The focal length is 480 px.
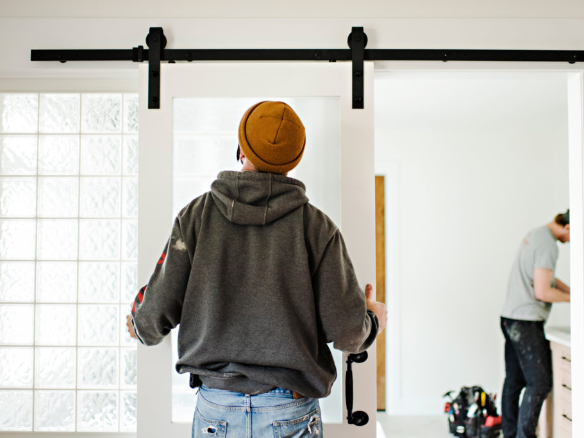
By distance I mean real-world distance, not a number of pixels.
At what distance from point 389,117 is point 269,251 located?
9.25ft

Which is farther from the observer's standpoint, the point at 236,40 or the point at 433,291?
the point at 433,291

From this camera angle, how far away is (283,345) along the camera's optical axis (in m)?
1.06

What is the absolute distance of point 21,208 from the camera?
1844 mm

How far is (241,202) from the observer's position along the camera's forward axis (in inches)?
43.2

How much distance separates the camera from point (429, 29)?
1709 millimetres

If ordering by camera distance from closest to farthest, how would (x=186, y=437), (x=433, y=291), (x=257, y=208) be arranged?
1. (x=257, y=208)
2. (x=186, y=437)
3. (x=433, y=291)

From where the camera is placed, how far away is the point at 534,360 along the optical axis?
2849mm

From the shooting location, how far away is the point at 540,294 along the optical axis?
280 centimetres

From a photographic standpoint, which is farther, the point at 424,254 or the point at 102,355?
the point at 424,254

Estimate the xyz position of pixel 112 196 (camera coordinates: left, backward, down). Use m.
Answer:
(0.68, -1.84, -0.09)

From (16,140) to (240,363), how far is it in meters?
1.37

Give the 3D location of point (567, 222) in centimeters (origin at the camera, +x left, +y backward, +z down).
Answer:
(-161, -276, 2)

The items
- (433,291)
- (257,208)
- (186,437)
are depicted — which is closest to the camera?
(257,208)

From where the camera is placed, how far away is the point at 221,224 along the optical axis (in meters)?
1.11

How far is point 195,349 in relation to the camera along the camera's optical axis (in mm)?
1096

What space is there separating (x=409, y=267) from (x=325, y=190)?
8.51 ft

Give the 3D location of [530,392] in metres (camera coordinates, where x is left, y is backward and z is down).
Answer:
(-1.44, -2.86, 1.05)

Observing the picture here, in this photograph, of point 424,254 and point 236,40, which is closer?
point 236,40

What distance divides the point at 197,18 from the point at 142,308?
1093 mm

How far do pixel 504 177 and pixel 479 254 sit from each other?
69cm

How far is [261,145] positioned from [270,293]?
0.33 metres

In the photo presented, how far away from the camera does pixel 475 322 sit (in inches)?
159
